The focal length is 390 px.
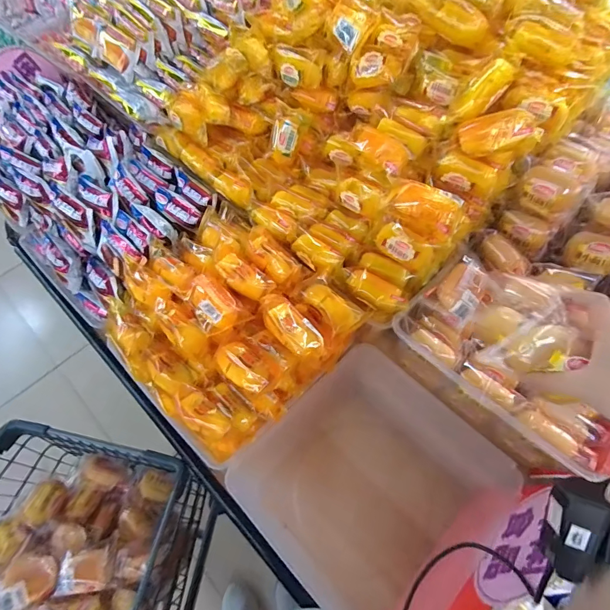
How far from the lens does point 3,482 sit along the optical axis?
0.74 m

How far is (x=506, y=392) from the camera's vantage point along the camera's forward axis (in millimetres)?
488

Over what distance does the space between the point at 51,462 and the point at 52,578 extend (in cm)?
28.8

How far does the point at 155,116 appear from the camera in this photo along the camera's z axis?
29.66 inches

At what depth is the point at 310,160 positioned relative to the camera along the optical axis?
68.1 cm

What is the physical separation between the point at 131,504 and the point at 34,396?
3.254ft

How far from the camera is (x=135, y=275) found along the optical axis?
1.911ft

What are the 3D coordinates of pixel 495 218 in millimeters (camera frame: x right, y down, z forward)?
(296, -135, 603)

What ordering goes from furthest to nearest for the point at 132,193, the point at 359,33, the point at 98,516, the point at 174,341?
1. the point at 98,516
2. the point at 132,193
3. the point at 359,33
4. the point at 174,341

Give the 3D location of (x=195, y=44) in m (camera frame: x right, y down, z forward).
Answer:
(-0.232, -0.548, 0.816)

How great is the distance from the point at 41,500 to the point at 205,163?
2.209ft

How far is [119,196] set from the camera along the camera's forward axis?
25.82 inches

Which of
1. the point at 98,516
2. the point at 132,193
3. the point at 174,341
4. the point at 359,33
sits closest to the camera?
the point at 174,341

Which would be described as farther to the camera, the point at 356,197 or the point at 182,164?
the point at 182,164

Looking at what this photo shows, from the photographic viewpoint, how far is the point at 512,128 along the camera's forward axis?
1.552ft

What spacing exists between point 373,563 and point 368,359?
0.33m

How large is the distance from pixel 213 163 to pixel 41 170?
31.6 centimetres

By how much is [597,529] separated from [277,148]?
60.5cm

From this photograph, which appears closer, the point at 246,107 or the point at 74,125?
the point at 246,107

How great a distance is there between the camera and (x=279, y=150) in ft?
2.08

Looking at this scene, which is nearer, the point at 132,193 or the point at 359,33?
the point at 359,33

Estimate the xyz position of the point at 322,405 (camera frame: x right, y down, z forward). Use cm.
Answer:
(3.2, 18.3, 70.7)

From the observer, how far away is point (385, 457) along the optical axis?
680 millimetres
